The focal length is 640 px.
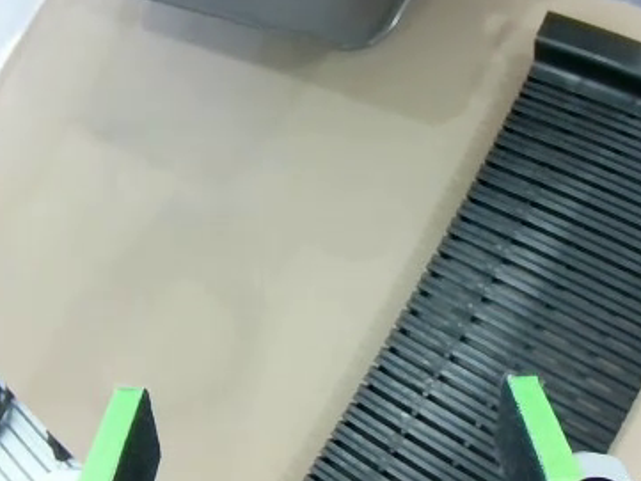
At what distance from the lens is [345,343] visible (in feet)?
1.648

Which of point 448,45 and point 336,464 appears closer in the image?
point 336,464

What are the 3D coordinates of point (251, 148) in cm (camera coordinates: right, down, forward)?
(-6.4, -8.5, 58.8)

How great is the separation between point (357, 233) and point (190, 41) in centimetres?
29.8

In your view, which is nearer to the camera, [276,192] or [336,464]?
[336,464]

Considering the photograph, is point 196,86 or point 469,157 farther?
point 196,86

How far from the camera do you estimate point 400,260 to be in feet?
1.657

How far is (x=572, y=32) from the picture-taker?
45.1 centimetres

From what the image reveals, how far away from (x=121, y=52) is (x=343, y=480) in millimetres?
525

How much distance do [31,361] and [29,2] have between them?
1.564 ft

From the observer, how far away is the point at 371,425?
1.488 ft

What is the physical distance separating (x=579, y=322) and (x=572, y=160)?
120 mm

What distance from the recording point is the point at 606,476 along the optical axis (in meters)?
0.099

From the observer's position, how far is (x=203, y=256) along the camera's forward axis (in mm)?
574

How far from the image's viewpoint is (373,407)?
45.6cm

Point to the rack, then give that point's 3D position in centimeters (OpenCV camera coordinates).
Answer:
(547, 291), at (16.0, 3.7, 43.4)

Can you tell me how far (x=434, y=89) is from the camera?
21.09 inches

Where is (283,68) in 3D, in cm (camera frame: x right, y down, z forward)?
(-3.6, -16.5, 60.1)
